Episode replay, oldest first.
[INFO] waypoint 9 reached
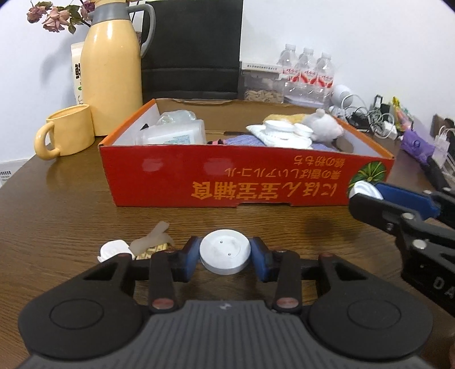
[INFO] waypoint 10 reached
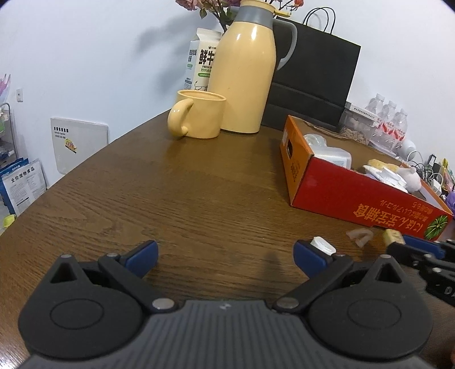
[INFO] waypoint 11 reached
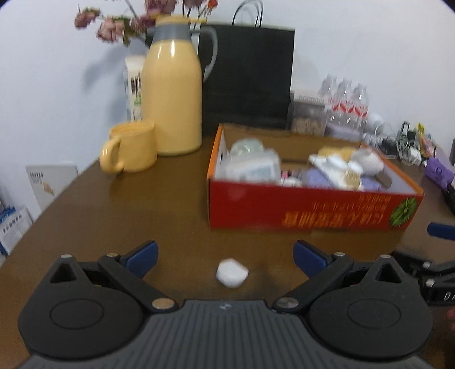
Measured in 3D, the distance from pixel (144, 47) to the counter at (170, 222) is 60.6 cm.
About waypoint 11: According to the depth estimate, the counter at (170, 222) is 26.6 cm from the camera.
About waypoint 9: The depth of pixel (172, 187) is 19.5 cm.
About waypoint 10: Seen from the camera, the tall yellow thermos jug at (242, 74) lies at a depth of 38.3 cm.
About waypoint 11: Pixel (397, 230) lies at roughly 25.2 cm from the camera.
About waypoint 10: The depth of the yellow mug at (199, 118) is 35.8 cm.
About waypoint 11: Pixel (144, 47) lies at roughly 53.9 cm from the camera.
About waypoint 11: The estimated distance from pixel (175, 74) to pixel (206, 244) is 33.2 cm.
